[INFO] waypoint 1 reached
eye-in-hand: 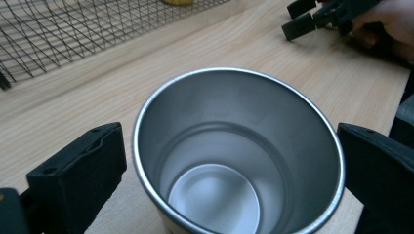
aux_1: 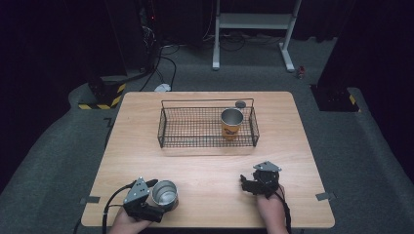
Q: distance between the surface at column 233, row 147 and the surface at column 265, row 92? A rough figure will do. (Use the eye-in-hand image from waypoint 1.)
Approx. 3 cm.
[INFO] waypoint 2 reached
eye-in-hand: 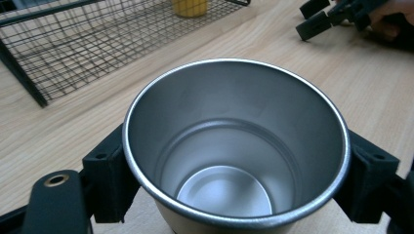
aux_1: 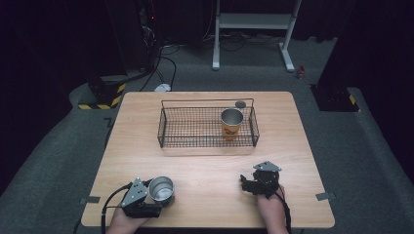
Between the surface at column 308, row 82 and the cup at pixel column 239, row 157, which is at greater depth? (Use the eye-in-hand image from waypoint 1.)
The surface at column 308, row 82.
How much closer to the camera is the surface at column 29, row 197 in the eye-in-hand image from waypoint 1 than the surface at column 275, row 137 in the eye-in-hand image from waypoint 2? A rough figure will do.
5 cm.
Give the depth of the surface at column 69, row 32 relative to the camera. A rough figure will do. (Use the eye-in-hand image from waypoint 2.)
Approx. 33 cm.
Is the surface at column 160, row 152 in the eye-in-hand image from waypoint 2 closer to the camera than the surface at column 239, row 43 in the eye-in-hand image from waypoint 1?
Yes.
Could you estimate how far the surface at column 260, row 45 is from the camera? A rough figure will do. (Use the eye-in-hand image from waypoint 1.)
Approx. 29 cm.
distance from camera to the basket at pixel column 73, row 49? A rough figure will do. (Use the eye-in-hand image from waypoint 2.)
Approx. 29 cm.
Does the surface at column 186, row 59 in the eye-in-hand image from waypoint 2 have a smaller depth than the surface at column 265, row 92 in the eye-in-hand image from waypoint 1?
No.
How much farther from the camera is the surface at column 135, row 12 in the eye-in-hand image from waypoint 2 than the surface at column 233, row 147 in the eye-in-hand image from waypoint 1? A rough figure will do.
27 cm.
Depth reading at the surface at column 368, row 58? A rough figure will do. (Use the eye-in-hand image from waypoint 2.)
Approx. 27 cm.
